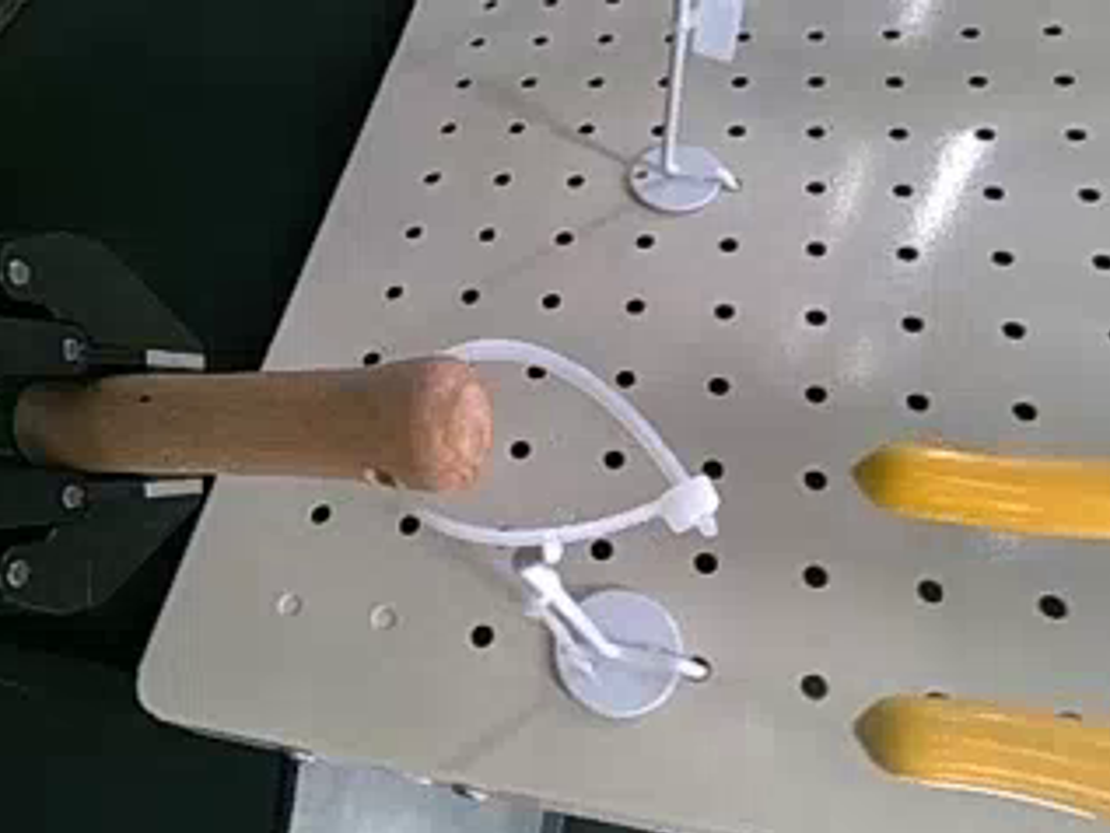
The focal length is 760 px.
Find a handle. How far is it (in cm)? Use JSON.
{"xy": [1108, 498], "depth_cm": 11.3}
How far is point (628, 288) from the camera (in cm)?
26.0
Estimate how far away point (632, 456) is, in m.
0.229
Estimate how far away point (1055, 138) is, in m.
0.265
